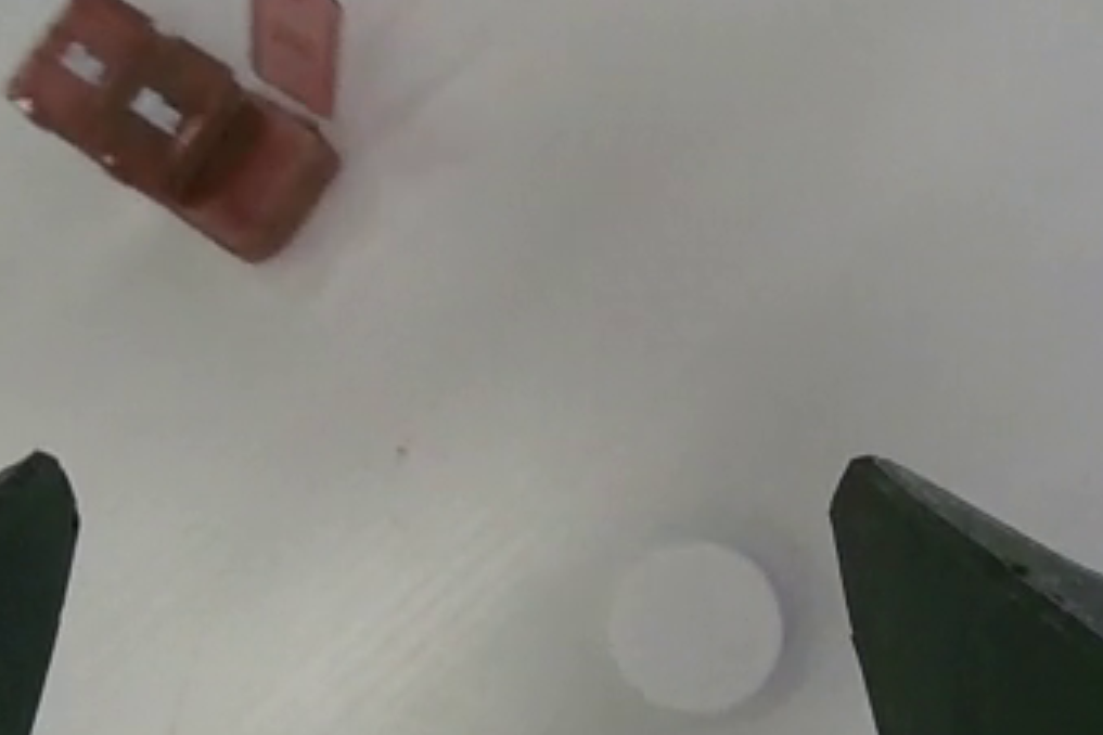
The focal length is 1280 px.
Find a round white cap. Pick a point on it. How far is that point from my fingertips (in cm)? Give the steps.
Where the fingertips would meet: at (455, 493), depth ≈ 14.9 cm
Round white cap: at (694, 616), depth ≈ 29.7 cm
Ahead = object depth - fingertip depth = 29.7 - 14.9 = 14.8 cm
Right of the fingertips ≈ 5.2 cm
Down from the fingertips ≈ 4.9 cm
Distance = √(ahead² + right² + down²) = √(14.8² + 5.2² + 4.9²) = 16.4 cm
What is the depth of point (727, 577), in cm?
29.8
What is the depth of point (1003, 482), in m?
0.29
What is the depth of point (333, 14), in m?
0.29
